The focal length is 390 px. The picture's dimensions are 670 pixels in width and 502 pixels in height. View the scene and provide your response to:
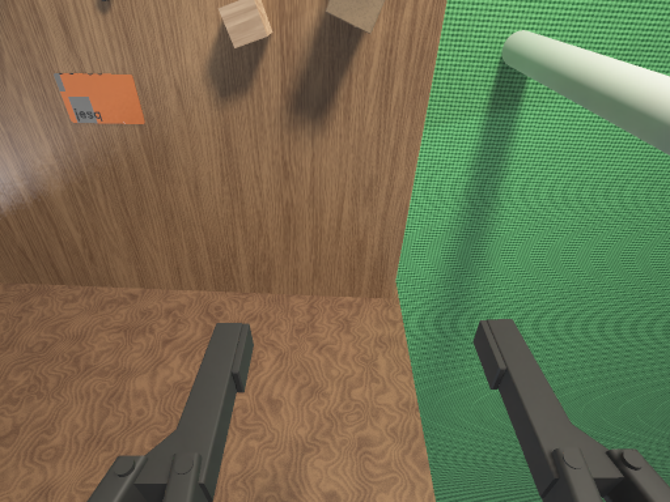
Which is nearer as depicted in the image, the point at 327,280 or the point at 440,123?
the point at 327,280

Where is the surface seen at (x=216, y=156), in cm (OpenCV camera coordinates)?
(-14.6, -11.7, 47.6)

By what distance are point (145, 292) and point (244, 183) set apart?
0.254 meters

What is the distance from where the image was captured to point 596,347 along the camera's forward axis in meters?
1.784

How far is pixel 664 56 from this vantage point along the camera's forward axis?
107.1 cm

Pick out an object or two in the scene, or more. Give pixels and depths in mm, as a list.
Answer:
- card (100, 98): 436 mm
- cube (245, 21): 361 mm

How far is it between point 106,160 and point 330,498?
464 millimetres

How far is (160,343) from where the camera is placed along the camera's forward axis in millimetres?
521

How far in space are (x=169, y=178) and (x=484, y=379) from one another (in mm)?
1886

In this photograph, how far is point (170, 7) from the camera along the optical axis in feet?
1.261

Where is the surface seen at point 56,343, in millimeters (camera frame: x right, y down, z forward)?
(-370, 123, 513)

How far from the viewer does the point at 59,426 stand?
16.62 inches

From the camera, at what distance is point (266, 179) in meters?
0.494

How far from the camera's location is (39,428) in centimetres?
42.0

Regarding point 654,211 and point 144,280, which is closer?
point 144,280

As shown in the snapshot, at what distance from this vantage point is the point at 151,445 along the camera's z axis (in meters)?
0.411

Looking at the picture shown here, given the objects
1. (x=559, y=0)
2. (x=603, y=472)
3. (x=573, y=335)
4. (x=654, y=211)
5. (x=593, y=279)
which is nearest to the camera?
(x=603, y=472)

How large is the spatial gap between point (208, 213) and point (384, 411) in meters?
0.339
